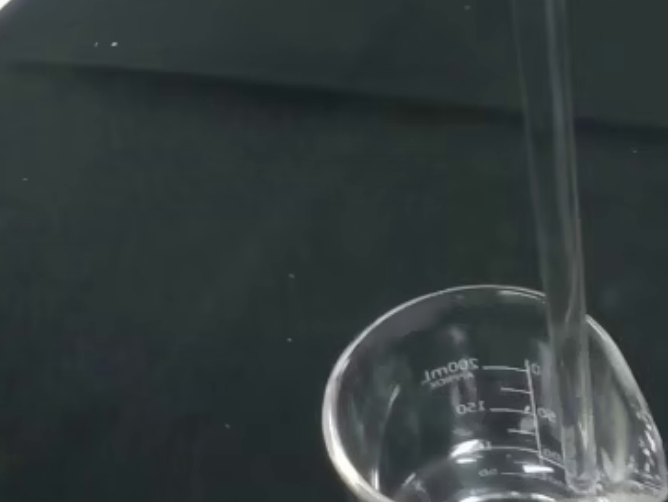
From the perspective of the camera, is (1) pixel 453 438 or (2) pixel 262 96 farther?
(2) pixel 262 96

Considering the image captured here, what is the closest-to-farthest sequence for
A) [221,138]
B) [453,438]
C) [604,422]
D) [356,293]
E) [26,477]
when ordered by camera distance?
[604,422], [453,438], [26,477], [356,293], [221,138]

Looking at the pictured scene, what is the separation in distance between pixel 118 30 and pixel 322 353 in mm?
268

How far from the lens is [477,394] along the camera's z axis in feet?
0.94

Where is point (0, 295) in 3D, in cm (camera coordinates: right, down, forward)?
(-13.3, 1.7, 45.1)

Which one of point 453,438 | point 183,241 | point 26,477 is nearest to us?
point 453,438

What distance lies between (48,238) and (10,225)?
23 millimetres

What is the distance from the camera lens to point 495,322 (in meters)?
0.27

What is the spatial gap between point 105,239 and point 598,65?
223 millimetres

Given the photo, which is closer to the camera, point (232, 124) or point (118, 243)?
point (118, 243)

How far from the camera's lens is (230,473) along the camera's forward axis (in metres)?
0.37

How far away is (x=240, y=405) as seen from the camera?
386 mm

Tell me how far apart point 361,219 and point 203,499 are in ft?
0.43

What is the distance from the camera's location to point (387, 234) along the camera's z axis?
43.3 cm

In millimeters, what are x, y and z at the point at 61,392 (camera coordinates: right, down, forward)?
(-97, 50, 406)

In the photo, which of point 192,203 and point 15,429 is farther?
point 192,203

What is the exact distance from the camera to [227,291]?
16.80 inches

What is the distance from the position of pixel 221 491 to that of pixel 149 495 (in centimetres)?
2.4

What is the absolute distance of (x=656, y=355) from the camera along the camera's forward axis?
1.204 feet

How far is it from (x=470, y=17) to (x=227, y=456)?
26.0cm

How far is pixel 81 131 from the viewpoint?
20.66 inches

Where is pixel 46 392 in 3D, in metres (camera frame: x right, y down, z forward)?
(-0.103, 0.051, 0.407)

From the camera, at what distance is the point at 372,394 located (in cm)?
26.8
